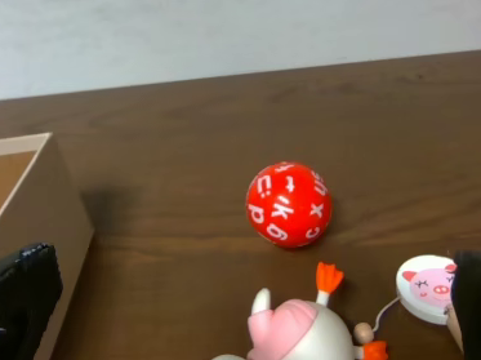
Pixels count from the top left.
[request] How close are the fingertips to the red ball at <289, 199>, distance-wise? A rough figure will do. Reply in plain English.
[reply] Measured from the fingertips, the red ball at <289, 199> is 19 centimeters away.
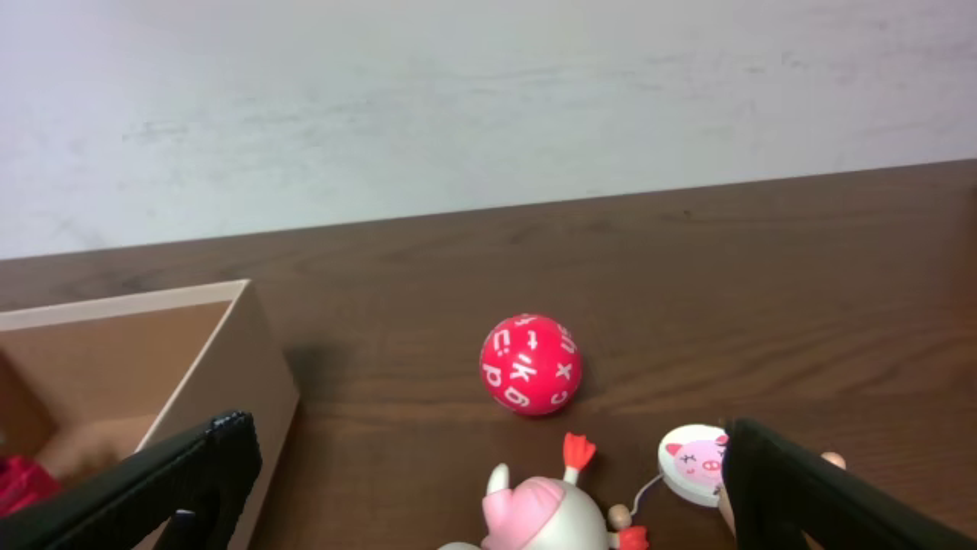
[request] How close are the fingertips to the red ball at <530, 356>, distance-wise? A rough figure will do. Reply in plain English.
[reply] Measured from the fingertips, the red ball at <530, 356> is 19 centimeters away.
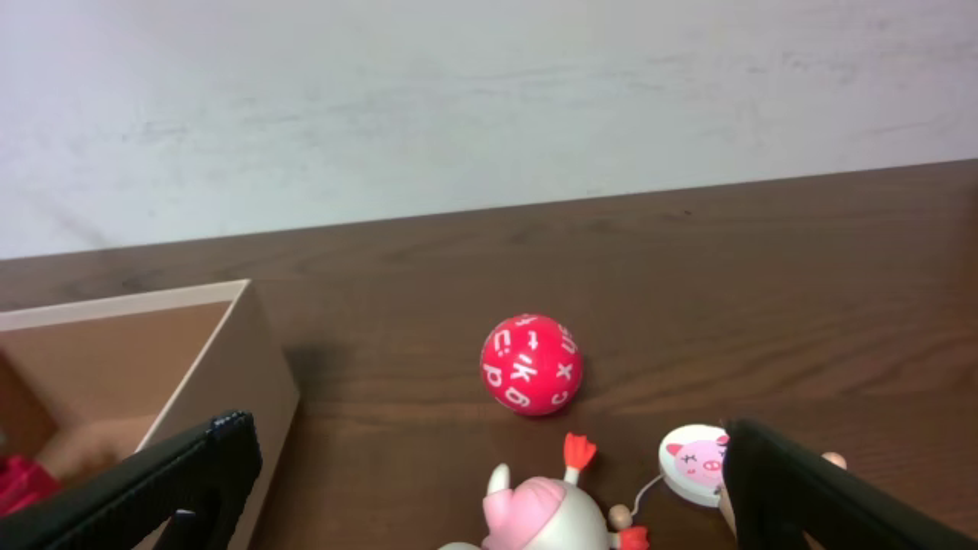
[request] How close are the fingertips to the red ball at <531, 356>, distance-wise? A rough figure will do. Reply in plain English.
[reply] Measured from the fingertips, the red ball at <531, 356> is 19 centimeters away.
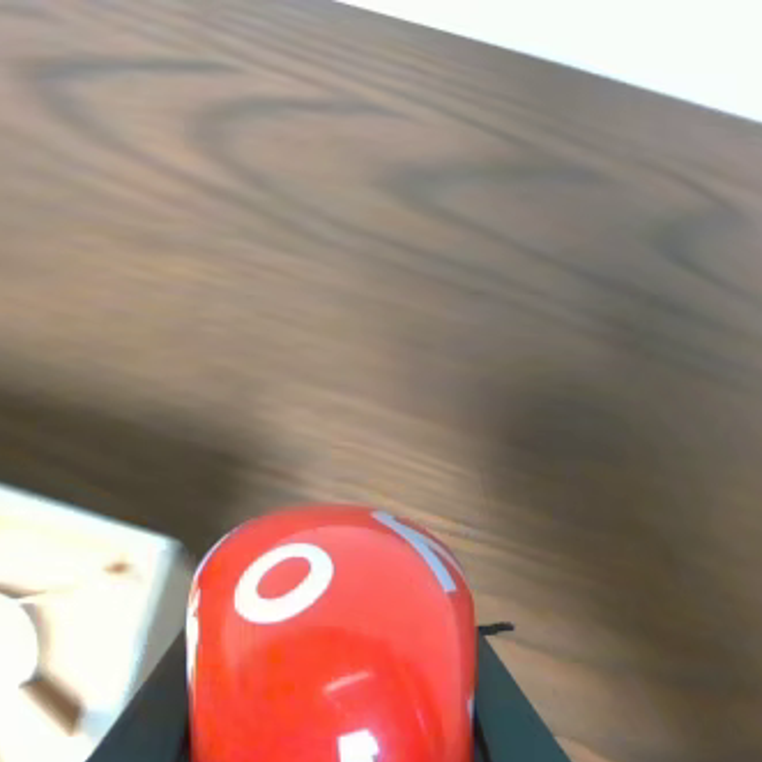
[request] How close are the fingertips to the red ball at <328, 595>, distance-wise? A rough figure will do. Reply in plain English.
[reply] Measured from the fingertips, the red ball at <328, 595> is 3 centimeters away.
